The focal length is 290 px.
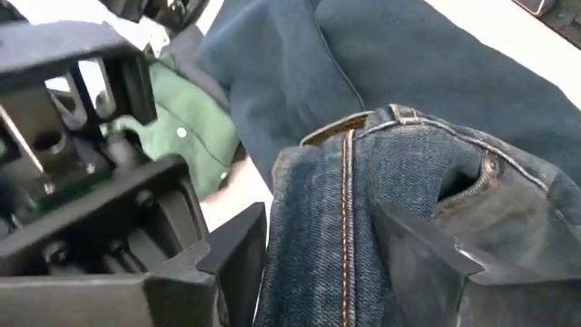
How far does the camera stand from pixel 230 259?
0.065 meters

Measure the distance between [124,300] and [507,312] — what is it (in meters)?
0.056

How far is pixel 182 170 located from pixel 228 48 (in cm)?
36.3

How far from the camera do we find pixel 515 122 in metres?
0.261

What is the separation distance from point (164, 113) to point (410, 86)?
36.8cm

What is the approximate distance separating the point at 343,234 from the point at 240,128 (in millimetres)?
334

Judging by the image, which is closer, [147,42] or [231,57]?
[231,57]

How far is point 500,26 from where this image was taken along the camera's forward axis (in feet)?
0.998

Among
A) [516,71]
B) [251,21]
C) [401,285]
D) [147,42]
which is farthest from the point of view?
[147,42]

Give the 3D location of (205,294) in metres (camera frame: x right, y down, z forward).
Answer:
(-0.015, 0.022, 0.050)

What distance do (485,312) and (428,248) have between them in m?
0.019

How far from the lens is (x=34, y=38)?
0.078 metres

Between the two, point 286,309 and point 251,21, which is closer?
point 286,309

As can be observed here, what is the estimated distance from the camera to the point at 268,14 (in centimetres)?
39.9

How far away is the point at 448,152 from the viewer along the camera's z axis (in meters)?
0.114

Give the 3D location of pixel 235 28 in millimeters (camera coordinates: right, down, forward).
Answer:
(-82, -195, 415)

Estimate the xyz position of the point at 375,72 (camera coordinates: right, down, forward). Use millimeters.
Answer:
(95, -108, 338)

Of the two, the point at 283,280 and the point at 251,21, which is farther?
the point at 251,21

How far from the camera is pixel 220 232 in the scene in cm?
8.0

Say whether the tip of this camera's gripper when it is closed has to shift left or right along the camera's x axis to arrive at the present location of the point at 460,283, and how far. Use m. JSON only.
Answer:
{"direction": "right", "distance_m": 0.023}

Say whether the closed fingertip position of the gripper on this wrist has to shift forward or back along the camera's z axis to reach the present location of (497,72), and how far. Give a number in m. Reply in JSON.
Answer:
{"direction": "forward", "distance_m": 0.172}

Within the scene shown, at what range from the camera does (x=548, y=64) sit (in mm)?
278

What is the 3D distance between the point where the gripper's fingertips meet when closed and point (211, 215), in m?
0.428

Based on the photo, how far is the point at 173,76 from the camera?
0.502m

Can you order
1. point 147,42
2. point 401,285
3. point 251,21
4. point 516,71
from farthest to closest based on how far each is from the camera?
point 147,42
point 251,21
point 516,71
point 401,285

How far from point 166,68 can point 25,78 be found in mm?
499

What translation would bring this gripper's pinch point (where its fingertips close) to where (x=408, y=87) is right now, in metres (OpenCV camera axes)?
(0.116, -0.104, 0.208)
